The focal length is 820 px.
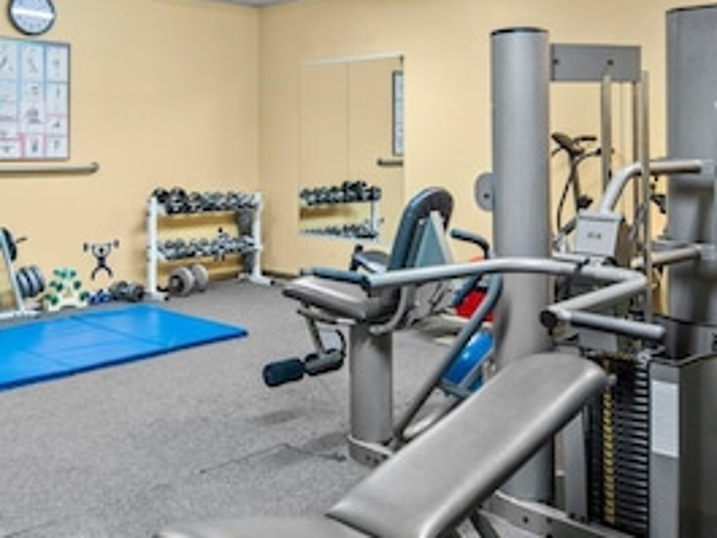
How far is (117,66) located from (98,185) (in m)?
0.99

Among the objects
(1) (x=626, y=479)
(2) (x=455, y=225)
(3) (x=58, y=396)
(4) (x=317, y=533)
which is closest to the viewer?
(4) (x=317, y=533)

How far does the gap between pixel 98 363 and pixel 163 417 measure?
1.03 metres

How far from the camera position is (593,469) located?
272 centimetres

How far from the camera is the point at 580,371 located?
2126 mm

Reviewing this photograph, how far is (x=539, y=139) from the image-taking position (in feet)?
8.95

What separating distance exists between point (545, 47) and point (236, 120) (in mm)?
5204

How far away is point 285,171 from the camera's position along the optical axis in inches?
295

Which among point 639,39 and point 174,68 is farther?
point 174,68

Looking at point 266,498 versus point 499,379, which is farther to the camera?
point 266,498

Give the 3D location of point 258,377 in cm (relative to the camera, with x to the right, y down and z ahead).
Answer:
(-55, 56, 461)

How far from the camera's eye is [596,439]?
269 cm

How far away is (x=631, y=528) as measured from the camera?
8.74ft

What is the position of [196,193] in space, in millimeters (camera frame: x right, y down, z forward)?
(-1435, -691, 7204)

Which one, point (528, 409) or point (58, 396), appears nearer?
point (528, 409)

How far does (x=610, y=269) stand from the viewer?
7.15ft

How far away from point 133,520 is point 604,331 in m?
1.69

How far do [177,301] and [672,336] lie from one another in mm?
4737

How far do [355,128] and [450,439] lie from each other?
5.14 m

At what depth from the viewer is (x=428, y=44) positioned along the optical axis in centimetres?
624

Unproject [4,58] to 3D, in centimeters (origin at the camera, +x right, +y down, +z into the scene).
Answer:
(-263, -157, 589)

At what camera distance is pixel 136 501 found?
307cm

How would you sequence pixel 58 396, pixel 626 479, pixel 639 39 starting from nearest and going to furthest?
pixel 626 479 < pixel 58 396 < pixel 639 39
